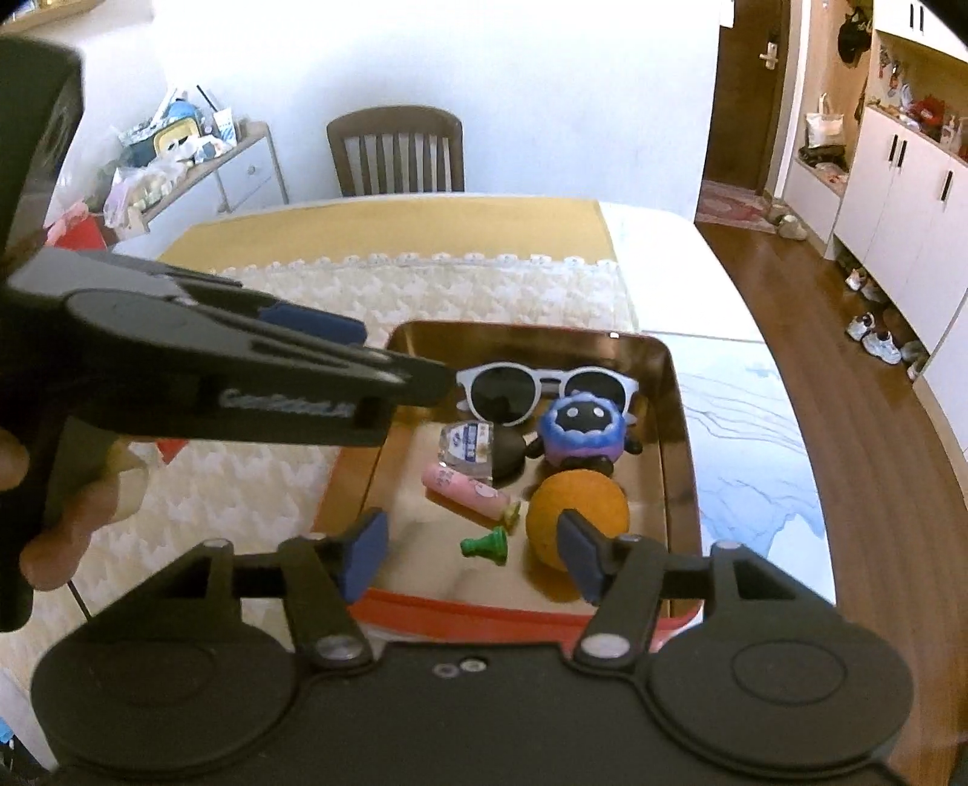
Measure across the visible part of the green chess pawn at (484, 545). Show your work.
Real size ≈ 2.6 cm
Opposite edges: (460, 545), (507, 545)
Size in pixels = 507 - 460 = 47 px
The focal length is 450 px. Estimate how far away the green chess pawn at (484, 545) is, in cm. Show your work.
Depth = focal length * real size / size in pixels = 450 * 2.6 / 47 = 24.9 cm
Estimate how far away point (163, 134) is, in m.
0.780
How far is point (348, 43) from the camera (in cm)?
85.7
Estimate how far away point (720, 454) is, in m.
0.285
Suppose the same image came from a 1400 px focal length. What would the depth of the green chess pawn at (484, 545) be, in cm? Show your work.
Depth = focal length * real size / size in pixels = 1400 * 2.6 / 47 = 77.4 cm
